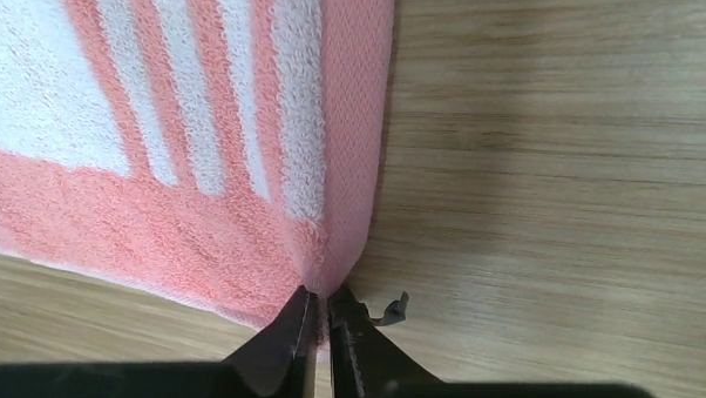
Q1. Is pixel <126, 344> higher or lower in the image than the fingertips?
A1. Pixel <126, 344> is lower in the image.

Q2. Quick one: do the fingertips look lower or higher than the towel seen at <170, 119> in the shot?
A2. The fingertips are lower in the shot.

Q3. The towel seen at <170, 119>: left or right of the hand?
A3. My answer: left.

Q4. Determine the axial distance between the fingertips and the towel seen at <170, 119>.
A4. Around 1.0 inches to go.

